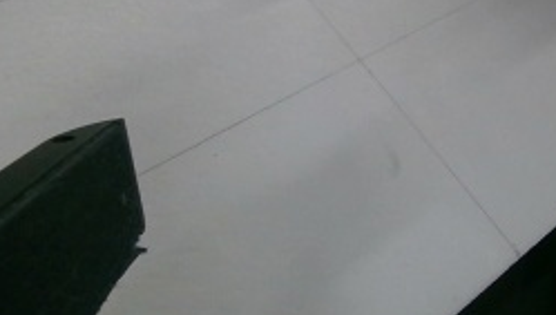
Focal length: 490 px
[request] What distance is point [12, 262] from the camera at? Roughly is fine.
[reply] The depth is 7 cm.
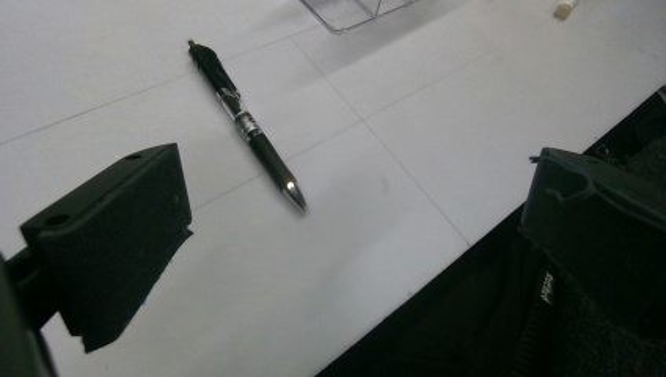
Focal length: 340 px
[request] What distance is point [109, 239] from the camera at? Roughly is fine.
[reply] The depth is 6 cm.
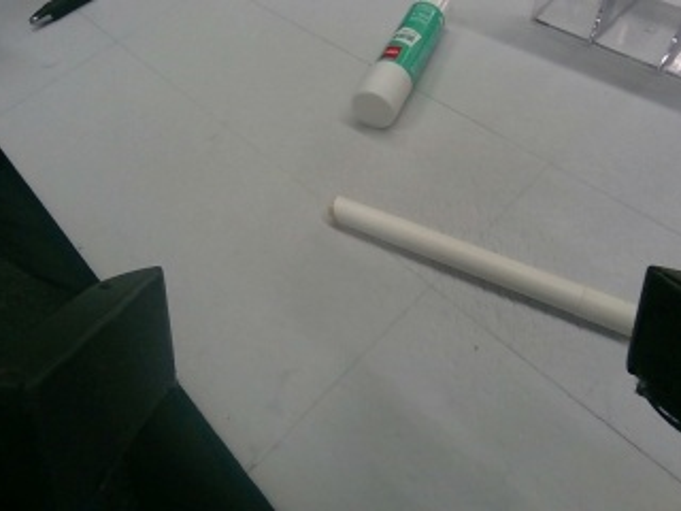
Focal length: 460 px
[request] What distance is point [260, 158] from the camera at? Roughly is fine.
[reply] The depth is 27 cm.
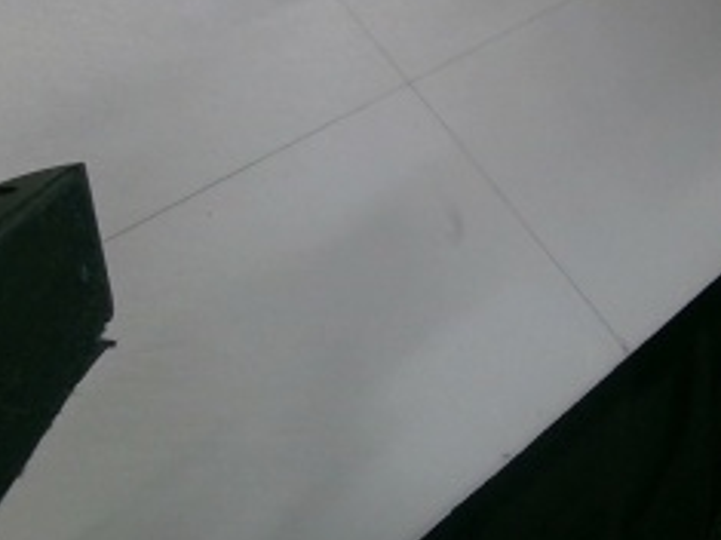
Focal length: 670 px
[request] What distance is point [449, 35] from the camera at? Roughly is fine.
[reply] The depth is 22 cm.
